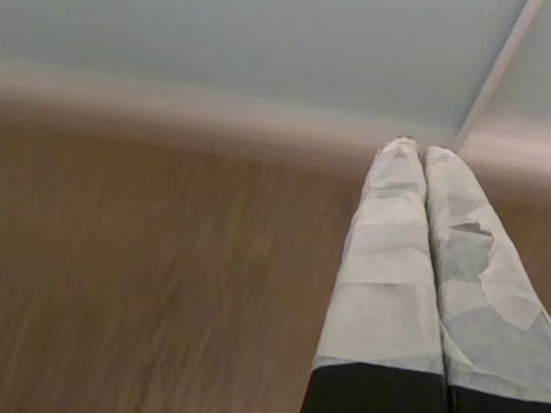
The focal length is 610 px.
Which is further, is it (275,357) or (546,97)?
(275,357)

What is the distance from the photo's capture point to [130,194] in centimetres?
83.0

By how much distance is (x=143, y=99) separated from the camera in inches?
31.46

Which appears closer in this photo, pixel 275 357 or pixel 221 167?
pixel 275 357

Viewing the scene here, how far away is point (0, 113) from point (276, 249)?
413 mm

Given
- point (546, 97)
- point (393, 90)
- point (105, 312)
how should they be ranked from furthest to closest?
point (105, 312) > point (393, 90) > point (546, 97)

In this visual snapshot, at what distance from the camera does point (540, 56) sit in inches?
21.42

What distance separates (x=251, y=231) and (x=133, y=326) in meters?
0.184

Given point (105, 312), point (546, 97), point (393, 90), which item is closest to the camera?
point (546, 97)

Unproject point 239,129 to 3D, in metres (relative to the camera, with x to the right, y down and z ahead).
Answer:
(-0.043, -0.099, 0.799)

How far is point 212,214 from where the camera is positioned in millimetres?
821

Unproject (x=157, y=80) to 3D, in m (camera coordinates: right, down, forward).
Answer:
(-0.136, -0.149, 0.741)

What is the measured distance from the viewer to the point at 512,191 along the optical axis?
2.601ft

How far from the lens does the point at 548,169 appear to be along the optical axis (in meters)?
0.732

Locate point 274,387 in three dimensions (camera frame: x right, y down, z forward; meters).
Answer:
(0.001, 0.217, 0.738)

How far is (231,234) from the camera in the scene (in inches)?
31.91

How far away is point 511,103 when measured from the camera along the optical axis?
0.623 m

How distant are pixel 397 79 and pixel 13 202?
0.510 meters

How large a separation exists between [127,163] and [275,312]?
11.12 inches

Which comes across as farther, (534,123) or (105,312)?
(105,312)

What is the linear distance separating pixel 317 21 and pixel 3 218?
1.589ft

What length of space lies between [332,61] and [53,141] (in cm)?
41.4

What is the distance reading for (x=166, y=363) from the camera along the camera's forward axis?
0.750 meters
